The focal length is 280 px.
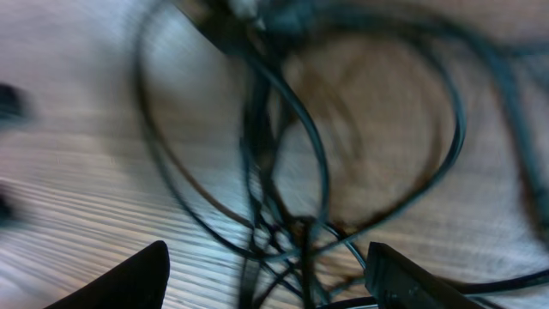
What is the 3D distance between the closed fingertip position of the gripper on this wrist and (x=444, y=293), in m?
0.051

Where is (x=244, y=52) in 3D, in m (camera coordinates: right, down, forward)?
(-0.013, -0.048, 0.132)

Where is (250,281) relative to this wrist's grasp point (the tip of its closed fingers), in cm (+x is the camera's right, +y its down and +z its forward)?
(-1.3, 4.5, 7.9)

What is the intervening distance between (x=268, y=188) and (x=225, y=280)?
0.256 feet

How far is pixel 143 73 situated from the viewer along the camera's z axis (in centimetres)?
15.7

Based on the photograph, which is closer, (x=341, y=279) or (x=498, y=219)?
(x=498, y=219)

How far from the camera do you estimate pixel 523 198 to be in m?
0.107

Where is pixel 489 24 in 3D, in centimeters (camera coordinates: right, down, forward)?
(7.6, -4.5, 9.6)

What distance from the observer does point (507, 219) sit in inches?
4.37

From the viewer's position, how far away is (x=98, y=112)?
0.591ft

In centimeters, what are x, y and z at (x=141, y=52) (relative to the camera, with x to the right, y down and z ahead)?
(-7.2, -5.6, 15.4)

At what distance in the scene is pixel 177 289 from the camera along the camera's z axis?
0.203 meters

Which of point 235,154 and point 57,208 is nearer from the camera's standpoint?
point 235,154

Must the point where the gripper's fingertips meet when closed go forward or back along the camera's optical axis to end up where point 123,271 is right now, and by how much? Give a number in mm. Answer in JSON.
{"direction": "back", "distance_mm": 25}

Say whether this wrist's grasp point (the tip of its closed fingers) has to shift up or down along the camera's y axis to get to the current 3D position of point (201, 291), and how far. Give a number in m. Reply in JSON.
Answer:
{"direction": "down", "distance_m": 0.062}

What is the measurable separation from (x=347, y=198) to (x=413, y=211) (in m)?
0.029

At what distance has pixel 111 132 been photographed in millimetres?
181

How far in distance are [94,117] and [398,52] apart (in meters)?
0.184

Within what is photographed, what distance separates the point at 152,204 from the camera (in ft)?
0.613

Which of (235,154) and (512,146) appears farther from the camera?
(235,154)

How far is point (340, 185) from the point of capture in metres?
0.133

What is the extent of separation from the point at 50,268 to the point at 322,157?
11.79 inches

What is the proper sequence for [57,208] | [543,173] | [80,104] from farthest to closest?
[57,208], [80,104], [543,173]

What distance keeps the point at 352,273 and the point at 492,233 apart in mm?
65

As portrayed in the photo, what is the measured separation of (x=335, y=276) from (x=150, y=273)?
0.338 ft

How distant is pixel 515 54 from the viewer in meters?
0.095

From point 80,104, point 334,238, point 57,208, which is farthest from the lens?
point 57,208
